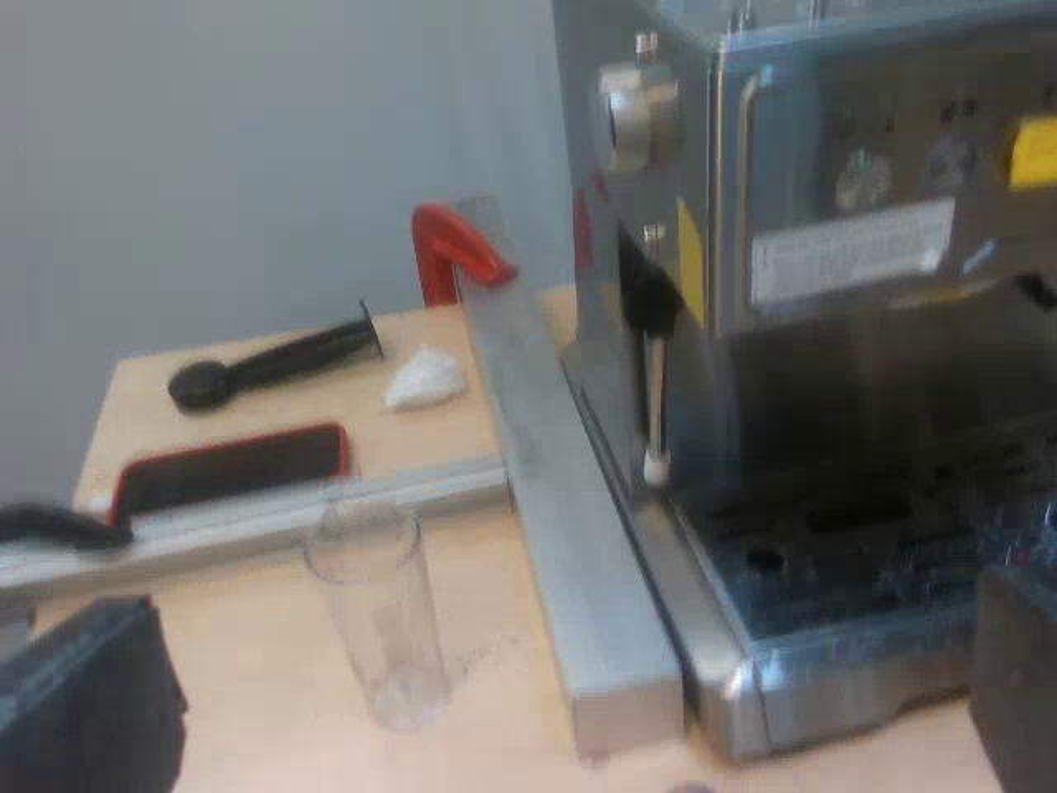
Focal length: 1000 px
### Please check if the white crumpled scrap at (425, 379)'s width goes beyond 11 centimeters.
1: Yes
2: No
2

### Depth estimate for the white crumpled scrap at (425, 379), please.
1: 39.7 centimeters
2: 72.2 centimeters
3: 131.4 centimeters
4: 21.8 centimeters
2

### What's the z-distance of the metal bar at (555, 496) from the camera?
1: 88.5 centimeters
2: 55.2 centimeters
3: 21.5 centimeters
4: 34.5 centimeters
2

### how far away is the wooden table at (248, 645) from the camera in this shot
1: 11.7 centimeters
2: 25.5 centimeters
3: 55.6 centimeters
3

